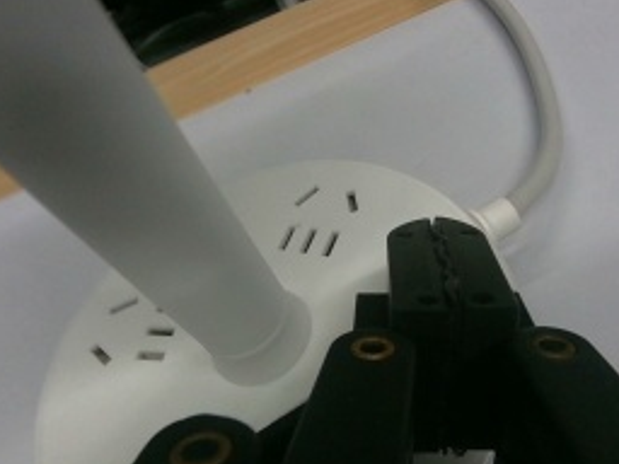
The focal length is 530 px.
For this image, is the camera closer to the pale stem near (100, 163) or not, when compared with the surface at (521, 230)? Answer in JSON. Answer: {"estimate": true}
Can you tell how far the surface at (168, 163) is from the camera, in mm? No need to be exact. Answer in JSON. Answer: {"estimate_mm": 80}
Is the surface at (453, 64) or the surface at (537, 450) the nearer one? Answer in JSON. Answer: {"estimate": "surface at (537, 450)"}
Report the point-to-point distance between the surface at (537, 450) and the pale stem near (100, 163). I need it in mm. No need to be exact. Answer in JSON. Answer: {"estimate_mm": 67}
How far from the camera would you say the surface at (385, 146) is, in mm? No need to be exact. Answer in JSON. Answer: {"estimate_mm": 191}
What's the distance from my viewpoint to the surface at (146, 303), in mm? No need to be exact. Answer in JSON. Answer: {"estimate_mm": 142}
If I'm looking through this camera, how far away is the surface at (44, 349), in mm? No need to be exact. Answer in JSON. Answer: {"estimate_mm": 187}
